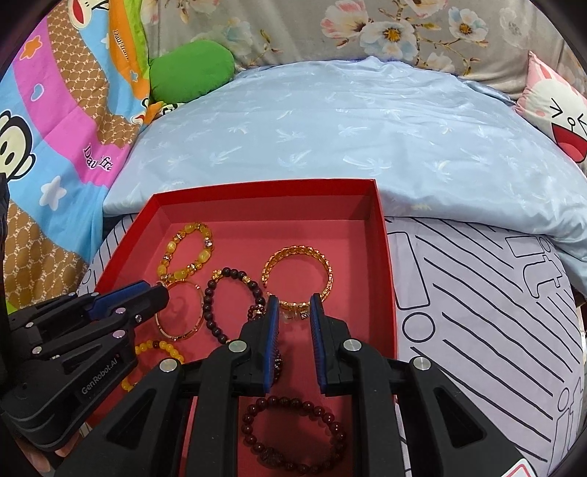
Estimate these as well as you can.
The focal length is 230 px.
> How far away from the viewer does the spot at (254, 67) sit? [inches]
About 28.6 in from the camera.
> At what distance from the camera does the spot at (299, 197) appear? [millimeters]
I'd say 203 mm.
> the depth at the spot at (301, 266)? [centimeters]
The depth is 18.8 cm.
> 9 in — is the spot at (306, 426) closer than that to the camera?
yes
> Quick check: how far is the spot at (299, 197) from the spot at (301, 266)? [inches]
About 2.4 in apart.
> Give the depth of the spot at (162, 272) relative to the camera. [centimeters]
It's 20.1 cm away.
